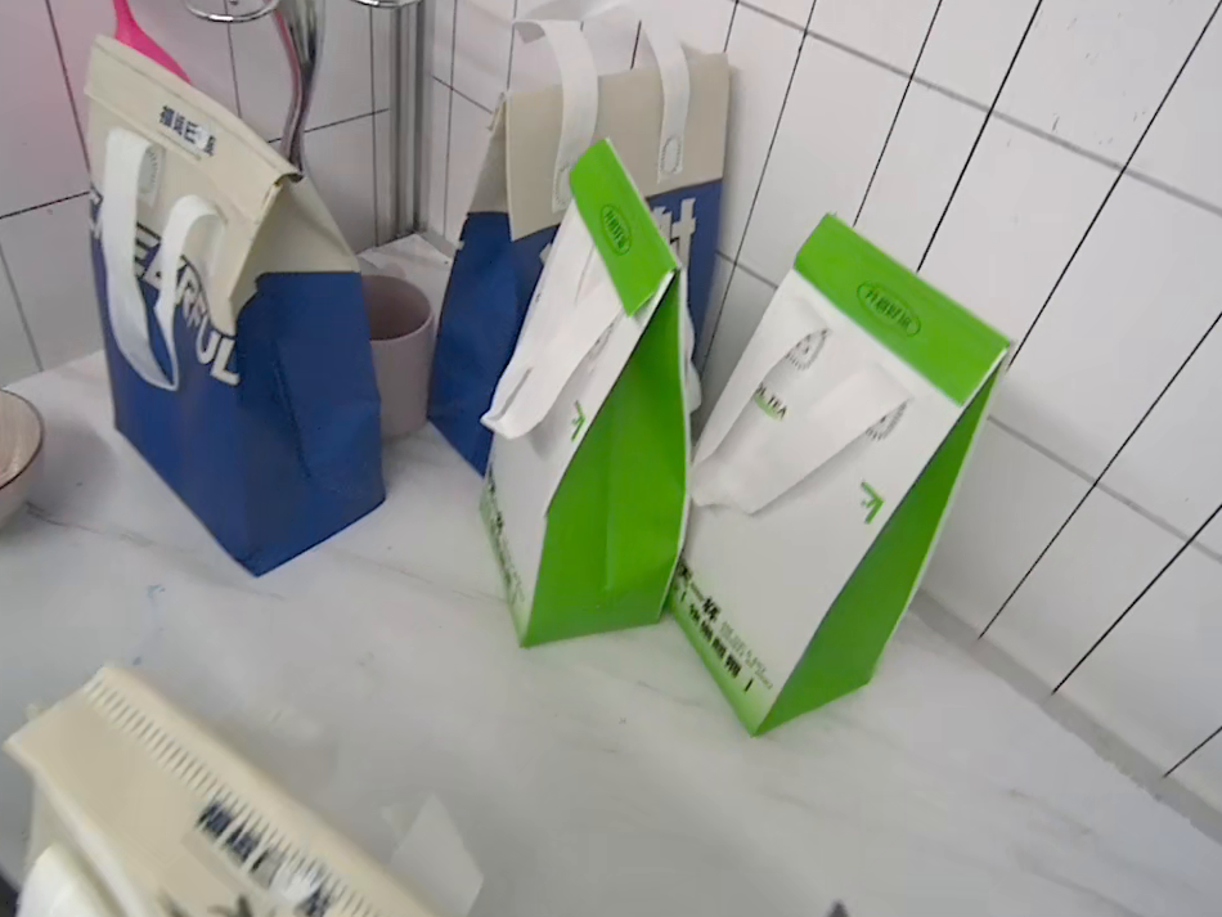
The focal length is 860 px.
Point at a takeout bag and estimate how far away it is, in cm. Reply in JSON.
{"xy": [591, 404], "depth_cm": 43.8}
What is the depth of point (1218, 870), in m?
0.51
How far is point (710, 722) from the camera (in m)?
0.55
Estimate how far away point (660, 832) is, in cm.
49.5
